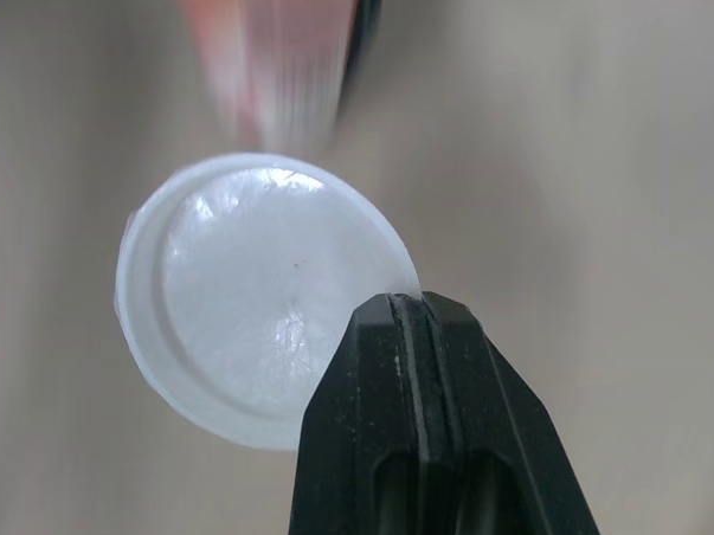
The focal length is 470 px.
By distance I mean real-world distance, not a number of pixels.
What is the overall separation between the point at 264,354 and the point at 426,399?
0.209 feet

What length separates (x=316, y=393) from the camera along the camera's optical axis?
2.59 inches

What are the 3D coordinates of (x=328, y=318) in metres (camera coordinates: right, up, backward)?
(-0.007, -0.013, -0.116)

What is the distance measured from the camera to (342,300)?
0.12 metres

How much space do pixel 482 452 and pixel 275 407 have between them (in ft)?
0.24

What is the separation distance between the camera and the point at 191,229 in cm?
11.1

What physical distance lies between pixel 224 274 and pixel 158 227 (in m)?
0.02

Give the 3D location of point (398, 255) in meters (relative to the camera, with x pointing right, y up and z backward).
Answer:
(0.010, 0.003, -0.108)

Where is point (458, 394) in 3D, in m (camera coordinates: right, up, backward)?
(0.014, -0.017, -0.062)

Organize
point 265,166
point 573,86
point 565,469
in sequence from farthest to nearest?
point 573,86, point 265,166, point 565,469

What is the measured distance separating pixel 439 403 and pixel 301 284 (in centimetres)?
6.0

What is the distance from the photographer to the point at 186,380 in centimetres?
11.5

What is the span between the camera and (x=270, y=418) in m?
0.12

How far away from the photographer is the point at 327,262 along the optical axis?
113 millimetres

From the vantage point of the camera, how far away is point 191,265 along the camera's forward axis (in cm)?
11.3

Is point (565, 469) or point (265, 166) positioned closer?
point (565, 469)

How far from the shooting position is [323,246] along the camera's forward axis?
0.11m

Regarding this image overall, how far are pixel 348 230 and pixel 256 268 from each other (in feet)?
0.08

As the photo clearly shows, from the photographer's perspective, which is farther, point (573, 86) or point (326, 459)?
point (573, 86)

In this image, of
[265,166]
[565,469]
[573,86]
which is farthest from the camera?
[573,86]

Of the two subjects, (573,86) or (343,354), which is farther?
(573,86)

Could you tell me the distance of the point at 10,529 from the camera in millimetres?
165
